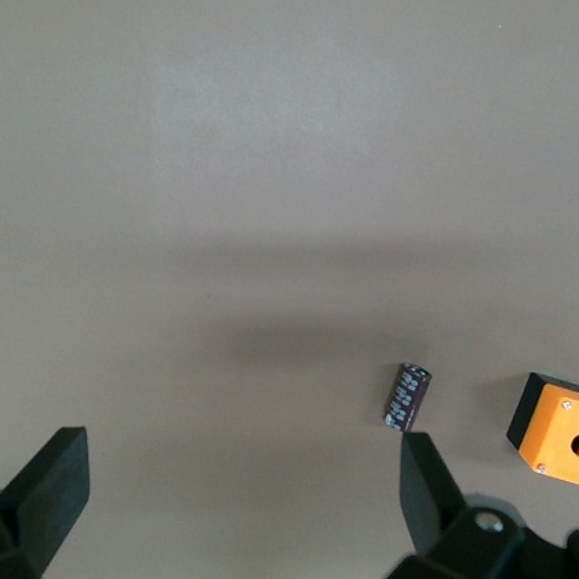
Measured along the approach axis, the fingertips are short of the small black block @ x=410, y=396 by 34.3 centimeters.
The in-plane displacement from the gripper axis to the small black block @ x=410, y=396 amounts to 13.7 centimeters right and 12.4 centimeters down.
